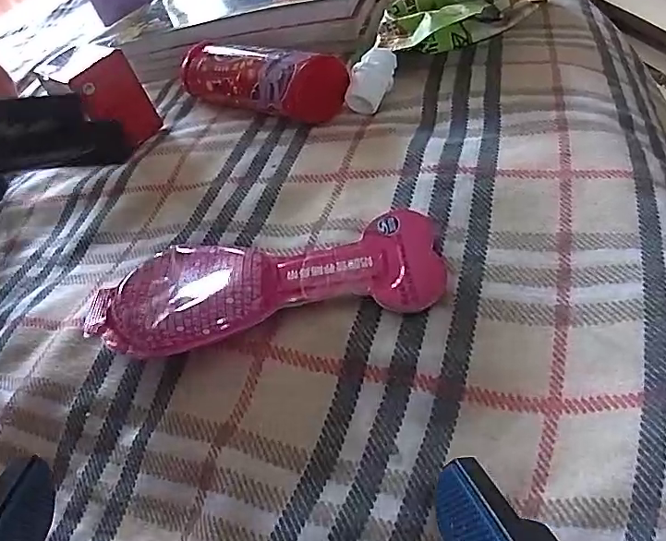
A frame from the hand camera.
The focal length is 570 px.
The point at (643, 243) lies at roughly 14.5 cm from the camera.
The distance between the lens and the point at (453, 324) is 14.9 cm.
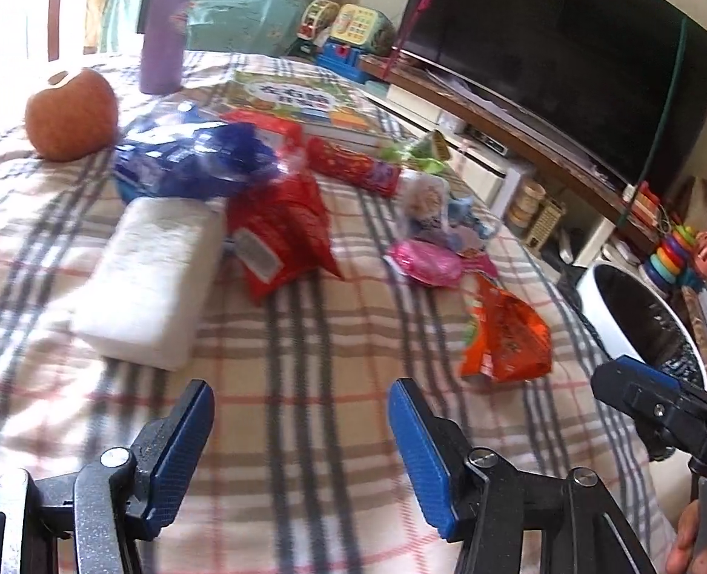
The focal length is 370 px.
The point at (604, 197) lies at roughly 96.4 cm from the camera.
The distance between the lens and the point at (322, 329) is 19.5 cm.
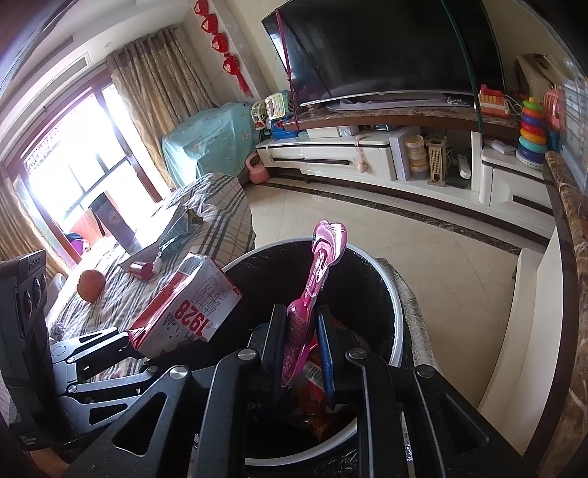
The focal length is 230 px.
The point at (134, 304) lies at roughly 30.8 cm from the camera.
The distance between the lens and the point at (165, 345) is 11.8 cm.
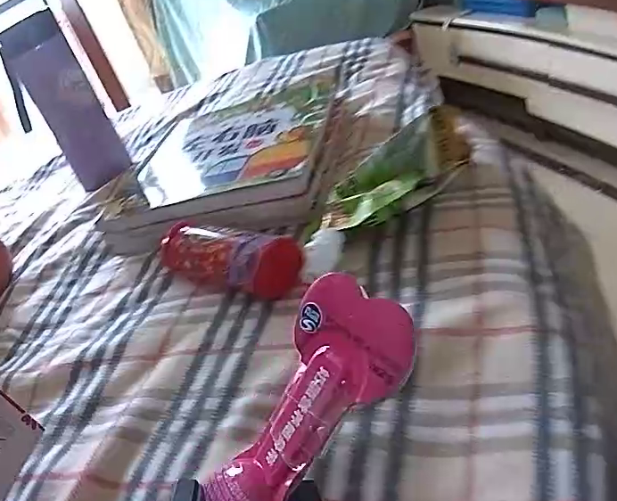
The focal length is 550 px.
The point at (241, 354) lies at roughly 25.1 cm from the camera.
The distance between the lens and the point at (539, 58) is 122.2 cm.
